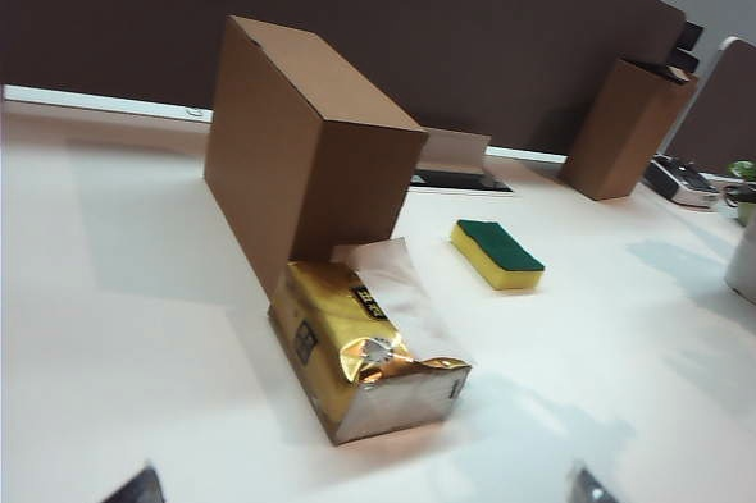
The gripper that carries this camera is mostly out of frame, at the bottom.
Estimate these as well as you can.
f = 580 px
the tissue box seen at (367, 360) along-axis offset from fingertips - 0.235 meters.
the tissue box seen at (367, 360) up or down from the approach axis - Down.
